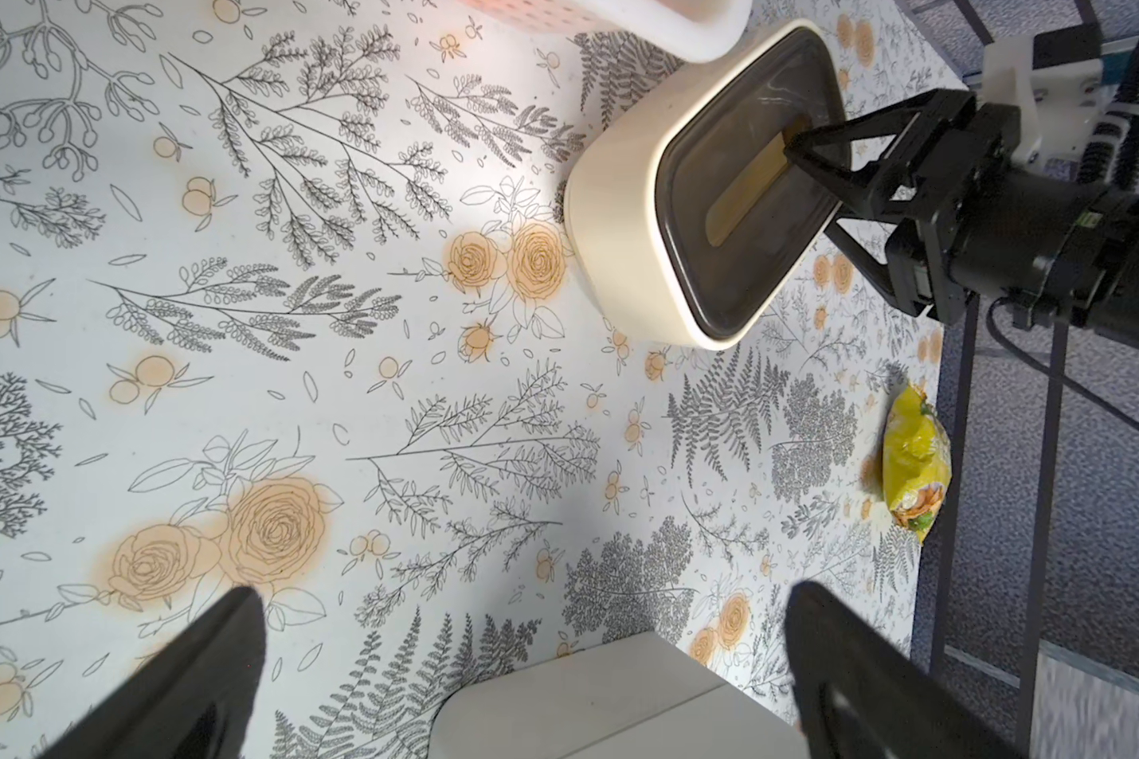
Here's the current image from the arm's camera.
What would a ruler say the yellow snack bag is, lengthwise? Approximately 14.5 cm.
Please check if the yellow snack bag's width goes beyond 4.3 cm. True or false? True.
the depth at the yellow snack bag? Approximately 53.7 cm.
